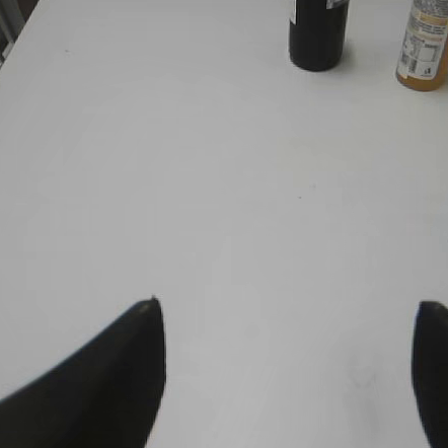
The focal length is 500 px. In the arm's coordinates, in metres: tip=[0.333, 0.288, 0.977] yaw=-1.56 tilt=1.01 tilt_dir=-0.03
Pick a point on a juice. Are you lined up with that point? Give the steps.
Juice: at (435, 27)
Where the gripper would land, going straight down: below the picture
Offset right in the picture ~ 0.152 m
Offset up in the picture ~ 0.374 m
Picture right, in the arm's axes = (cos(yaw), sin(yaw)) = (cos(-1.56), sin(-1.56)) = (0.011, -1.000)
Picture up, in the arm's axes = (-sin(yaw), cos(yaw)) = (1.000, 0.011)
Move = offset right * picture right + offset up * picture up = 0.152 * (0.011, -1.000) + 0.374 * (1.000, 0.011) = (0.376, -0.148) m
New position = tip + move = (0.333, 0.288) + (0.376, -0.148) = (0.709, 0.140) m
Distance to move = sqrt(0.376**2 + (-0.148)**2) = 0.404 m
Lined up (within 0.02 m)? 0.404 >= 0.02, so no
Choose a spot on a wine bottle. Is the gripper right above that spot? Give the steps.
Wine bottle: at (318, 19)
Where the gripper would land, going straight down: below the picture
Offset right in the picture ~ 0.045 m
Offset up in the picture ~ 0.408 m
Picture right, in the arm's axes = (cos(yaw), sin(yaw)) = (cos(-1.56), sin(-1.56)) = (0.011, -1.000)
Picture up, in the arm's axes = (-sin(yaw), cos(yaw)) = (1.000, 0.011)
Move = offset right * picture right + offset up * picture up = 0.045 * (0.011, -1.000) + 0.408 * (1.000, 0.011) = (0.408, -0.041) m
New position = tip + move = (0.333, 0.288) + (0.408, -0.041) = (0.741, 0.247) m
Distance to move = sqrt(0.408**2 + (-0.041)**2) = 0.410 m
Lined up (within 0.02 m)? 0.410 >= 0.02, so no
